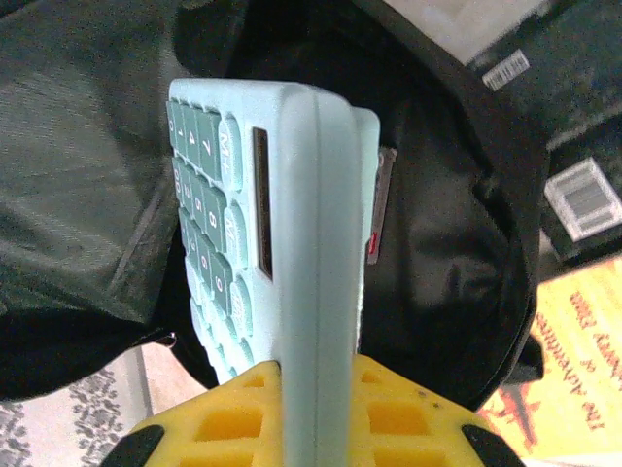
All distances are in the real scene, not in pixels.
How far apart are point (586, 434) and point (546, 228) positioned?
0.126m

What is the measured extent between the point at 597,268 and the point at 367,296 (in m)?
0.162

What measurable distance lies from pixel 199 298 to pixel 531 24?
0.241 metres

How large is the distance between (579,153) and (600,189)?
23 mm

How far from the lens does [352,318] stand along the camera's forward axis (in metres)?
0.061

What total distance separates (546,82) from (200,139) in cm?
21.2

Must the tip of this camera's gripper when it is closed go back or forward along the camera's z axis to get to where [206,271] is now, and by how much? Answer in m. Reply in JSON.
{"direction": "forward", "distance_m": 0.046}

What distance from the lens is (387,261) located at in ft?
1.013

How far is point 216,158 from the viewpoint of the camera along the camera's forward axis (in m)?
0.101

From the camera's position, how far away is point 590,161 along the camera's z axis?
0.215 m

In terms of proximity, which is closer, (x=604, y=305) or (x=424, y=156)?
(x=604, y=305)

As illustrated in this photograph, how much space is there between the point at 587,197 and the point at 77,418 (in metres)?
0.753

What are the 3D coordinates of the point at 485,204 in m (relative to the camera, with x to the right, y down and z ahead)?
(0.114, -0.022, 0.250)

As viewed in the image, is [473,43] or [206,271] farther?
[473,43]

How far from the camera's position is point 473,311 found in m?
0.261

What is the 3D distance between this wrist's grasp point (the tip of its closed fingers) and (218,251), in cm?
5.0

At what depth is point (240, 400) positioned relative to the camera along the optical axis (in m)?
0.071

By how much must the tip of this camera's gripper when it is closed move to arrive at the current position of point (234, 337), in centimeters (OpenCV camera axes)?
(-2.4, -0.6, 2.1)

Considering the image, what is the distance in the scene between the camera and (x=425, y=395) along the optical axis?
2.87 inches

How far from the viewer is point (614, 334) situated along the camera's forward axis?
0.210 meters

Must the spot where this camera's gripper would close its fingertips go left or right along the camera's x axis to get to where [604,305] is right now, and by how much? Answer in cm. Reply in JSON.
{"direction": "right", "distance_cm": 16.3}

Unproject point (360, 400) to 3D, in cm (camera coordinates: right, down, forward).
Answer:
(0.9, 3.0, 7.1)

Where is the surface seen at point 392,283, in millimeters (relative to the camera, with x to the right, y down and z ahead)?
(65, 37, 309)

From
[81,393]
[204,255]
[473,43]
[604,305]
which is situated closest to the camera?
[204,255]

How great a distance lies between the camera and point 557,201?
228 mm

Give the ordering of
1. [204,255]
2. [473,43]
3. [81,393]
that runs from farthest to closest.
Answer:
[81,393] → [473,43] → [204,255]

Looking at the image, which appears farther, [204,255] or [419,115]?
[419,115]
